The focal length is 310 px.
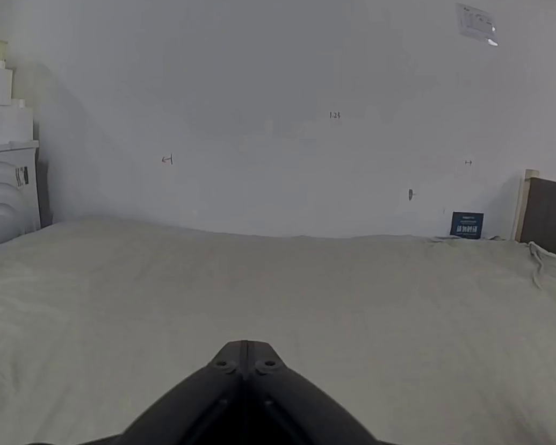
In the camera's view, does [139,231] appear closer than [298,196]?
Yes

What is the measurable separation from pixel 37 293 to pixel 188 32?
41.36 inches

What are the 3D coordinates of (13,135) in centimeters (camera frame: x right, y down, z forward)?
(-107.5, -35.3, 89.4)

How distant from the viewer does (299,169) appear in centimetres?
115.0

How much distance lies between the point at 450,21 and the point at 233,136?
3.516 feet

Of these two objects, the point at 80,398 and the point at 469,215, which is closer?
the point at 80,398

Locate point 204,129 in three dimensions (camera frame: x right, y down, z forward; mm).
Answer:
(-277, -357, 1110)

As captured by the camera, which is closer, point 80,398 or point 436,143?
point 80,398

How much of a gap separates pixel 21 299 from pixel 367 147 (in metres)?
1.19

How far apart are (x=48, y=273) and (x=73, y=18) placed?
1.18 m

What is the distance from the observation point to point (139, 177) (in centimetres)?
115.3

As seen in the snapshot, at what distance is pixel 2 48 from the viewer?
2.747ft

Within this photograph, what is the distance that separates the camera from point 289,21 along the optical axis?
1.00 metres

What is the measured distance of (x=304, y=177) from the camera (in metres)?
1.16

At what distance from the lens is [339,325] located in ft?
1.84

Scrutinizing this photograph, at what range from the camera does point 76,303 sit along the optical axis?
20.25 inches

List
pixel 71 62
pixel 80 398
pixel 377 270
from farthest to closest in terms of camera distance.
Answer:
1. pixel 71 62
2. pixel 377 270
3. pixel 80 398

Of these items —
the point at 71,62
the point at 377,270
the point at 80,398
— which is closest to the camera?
the point at 80,398

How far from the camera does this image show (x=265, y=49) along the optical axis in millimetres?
1034

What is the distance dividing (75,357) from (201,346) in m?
0.21

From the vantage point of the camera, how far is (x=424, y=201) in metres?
1.18

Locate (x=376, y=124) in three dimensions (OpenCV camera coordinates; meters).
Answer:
(0.387, -0.375, 1.109)

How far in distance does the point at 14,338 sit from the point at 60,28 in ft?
4.51
